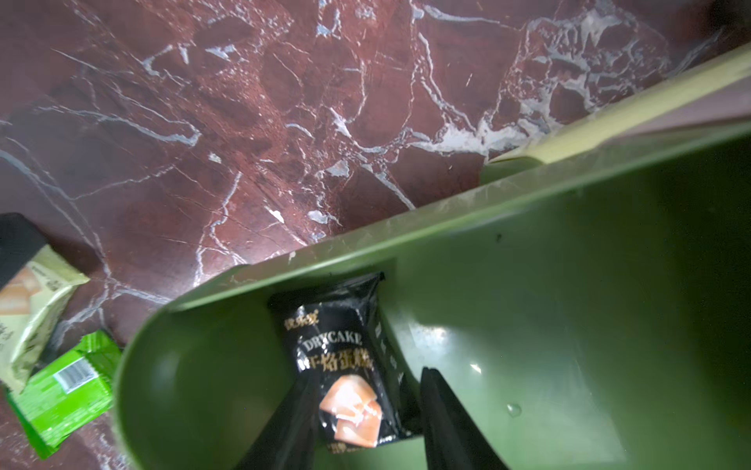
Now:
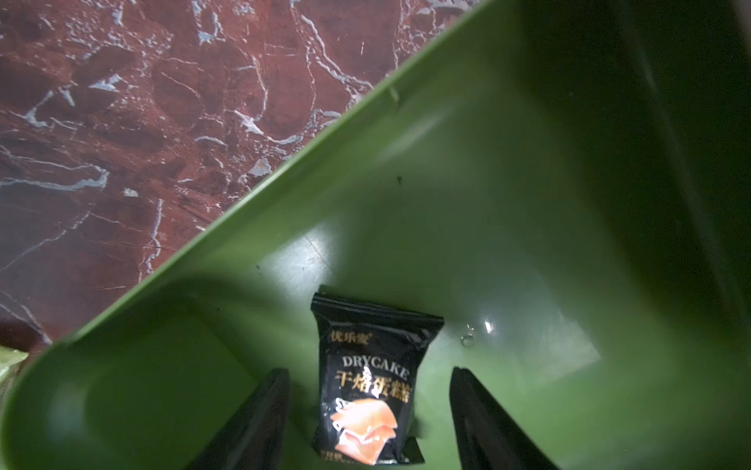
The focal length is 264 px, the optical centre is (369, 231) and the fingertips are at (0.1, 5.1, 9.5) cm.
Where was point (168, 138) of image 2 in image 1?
[262, 116]
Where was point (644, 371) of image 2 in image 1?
out of view
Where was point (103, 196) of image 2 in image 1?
[189, 154]
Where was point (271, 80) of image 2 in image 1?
[372, 88]
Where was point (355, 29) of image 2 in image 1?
[467, 60]
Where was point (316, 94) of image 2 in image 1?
[411, 113]
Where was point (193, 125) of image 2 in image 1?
[288, 110]
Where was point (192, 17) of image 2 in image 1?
[316, 9]
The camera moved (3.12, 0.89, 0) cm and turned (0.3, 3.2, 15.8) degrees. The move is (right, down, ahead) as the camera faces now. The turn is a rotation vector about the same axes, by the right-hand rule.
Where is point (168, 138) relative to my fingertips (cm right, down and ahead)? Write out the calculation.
Match in image 1: (262, 116)
Lens distortion: small
Corrected for the turn = (262, 116) rotated by (-0.3, -3.2, -15.8) degrees = (217, 151)
Disparity in x = 217 - 168 = 49 px
Pixels from centre = 217 - 369 = -152 px
Depth = (focal length * move right - pixels from centre * move ahead) / disparity = (264 * 3.12 - (-152) * 0) / 49 = (823.68 - 0) / 49 = 823.68 / 49 = 16.8 cm
Right of the camera ≈ -12.8 cm
Down from the camera ≈ -5.5 cm
Offset = (right, down, depth) - fingertips = (-12.8, -5.5, 16.8) - (0.1, 5.1, 9.5) = (-12.9, -10.6, 7.3) cm
Would the fingertips close on that exact spot? no
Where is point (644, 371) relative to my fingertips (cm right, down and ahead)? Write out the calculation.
Match in image 1: out of view, so can't triangulate
Depth ≈ 11.9 cm
Right of the camera ≈ 12.4 cm
Down from the camera ≈ 5.9 cm
Offset = (right, down, depth) - fingertips = (12.4, 5.9, 11.9) - (0.1, 5.1, 9.5) = (12.3, 0.8, 2.4) cm
Would the fingertips close on that exact spot? no
